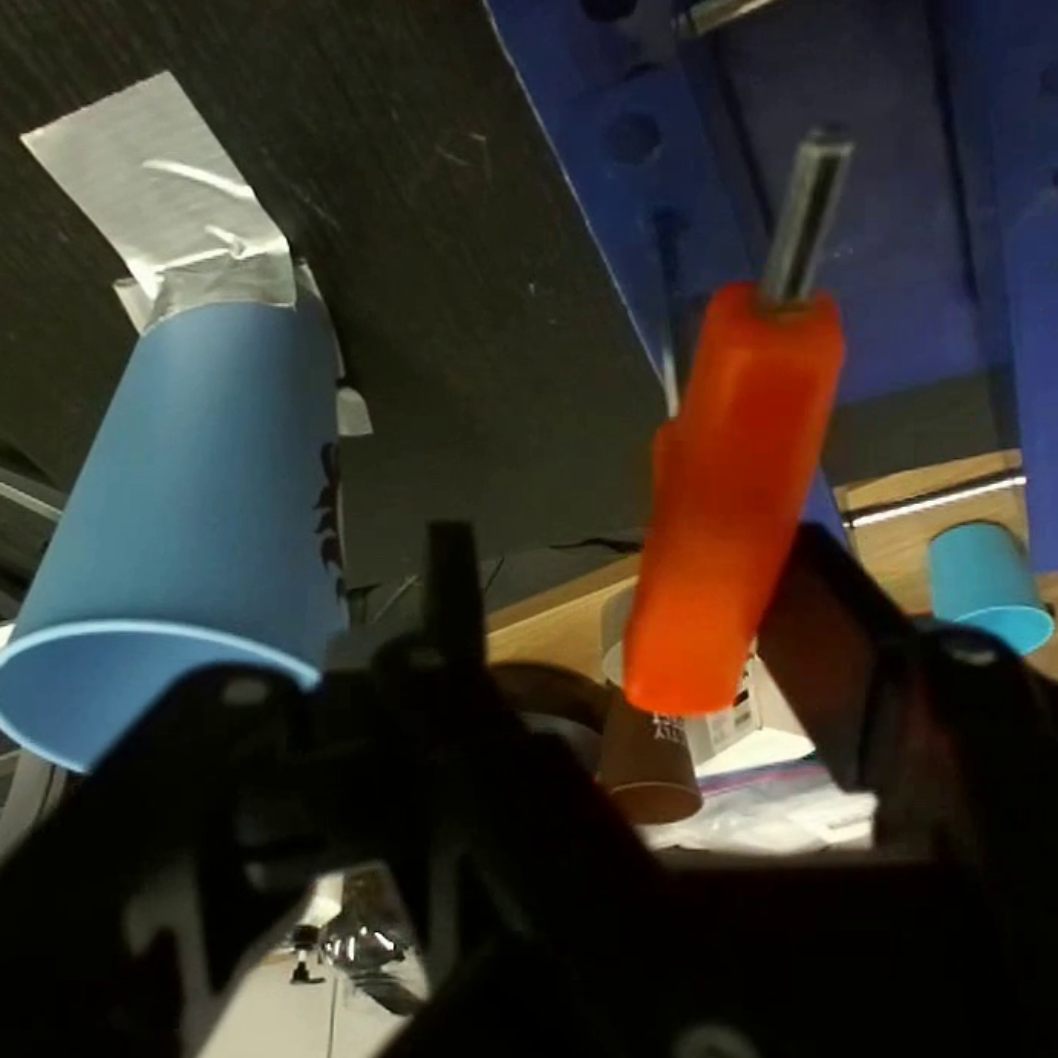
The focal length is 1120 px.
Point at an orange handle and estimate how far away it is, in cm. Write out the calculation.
Position in the image: (737, 453)
Opposite edges: (655, 484), (799, 518)
Apparent span = √((799 − 655)² + (518 − 484)²) = 148 px
Real span ≈ 1.9 cm
Distance = focal length × real span ÷ apparent span = 1120 × 1.9 ÷ 148 = 14.4 cm
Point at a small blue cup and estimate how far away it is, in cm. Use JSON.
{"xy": [186, 579], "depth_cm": 24.4}
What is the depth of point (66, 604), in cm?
24.3
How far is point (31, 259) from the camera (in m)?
0.33
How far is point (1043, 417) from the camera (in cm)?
25.3
